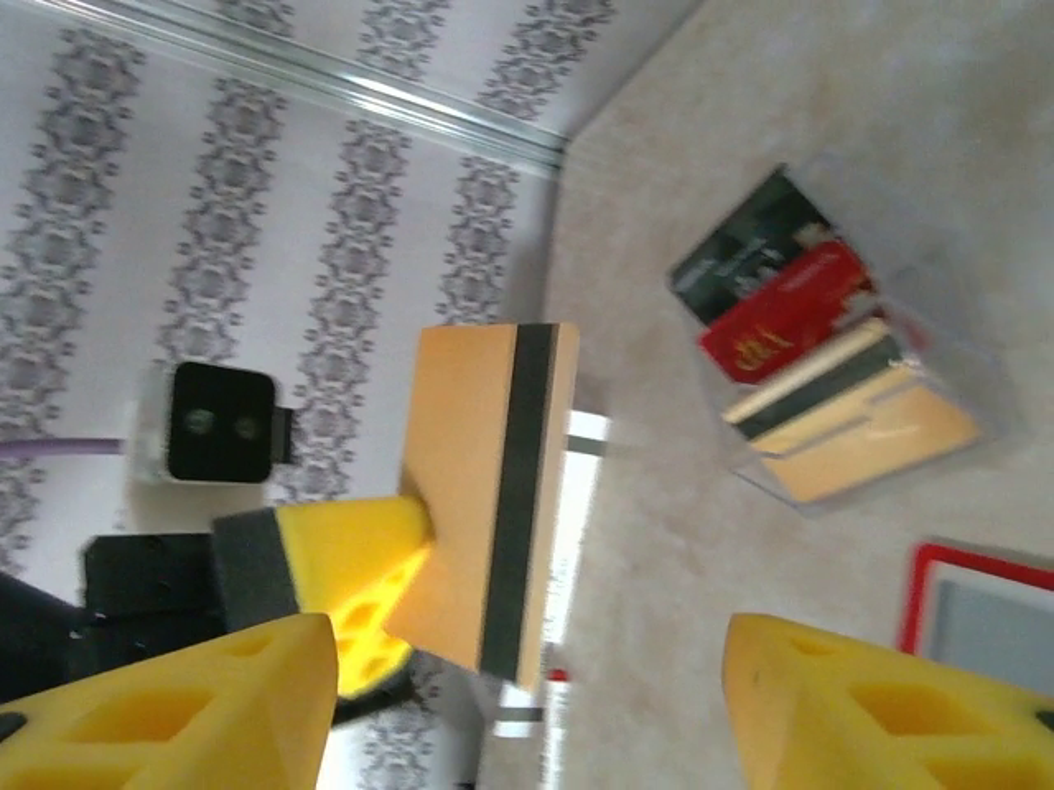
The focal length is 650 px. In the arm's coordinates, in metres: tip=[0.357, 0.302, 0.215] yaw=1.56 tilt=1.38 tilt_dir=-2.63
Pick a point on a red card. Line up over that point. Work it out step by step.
Red card: at (820, 292)
Where the gripper would land: right of the image
Gap right in the image ≈ -0.047 m
Gap up in the image ≈ 0.157 m
Image right, in the arm's axes = (cos(yaw), sin(yaw)) = (cos(1.56), sin(1.56)) = (0.011, 1.000)
Image up, in the arm's axes = (-sin(yaw), cos(yaw)) = (-1.000, 0.011)
Move = gap right × image right + gap up × image up = -0.047 × (0.011, 1.000) + 0.157 × (-1.000, 0.011) = (-0.158, -0.045) m
Goal = tip + move = (0.357, 0.302) + (-0.158, -0.045) = (0.199, 0.257) m
Length of the move = √((-0.158)² + (-0.045)²) = 0.164 m
Lined up already (within 0.02 m)? 0.164 ≥ 0.02, so no
